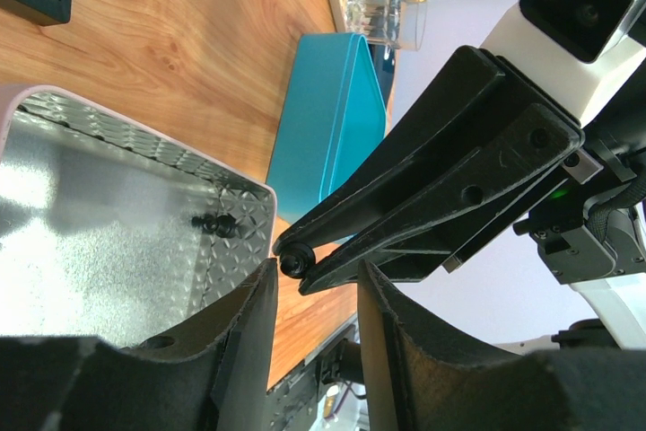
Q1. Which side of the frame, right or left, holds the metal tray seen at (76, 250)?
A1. left

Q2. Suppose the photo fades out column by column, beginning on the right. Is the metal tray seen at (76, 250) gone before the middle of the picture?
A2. no

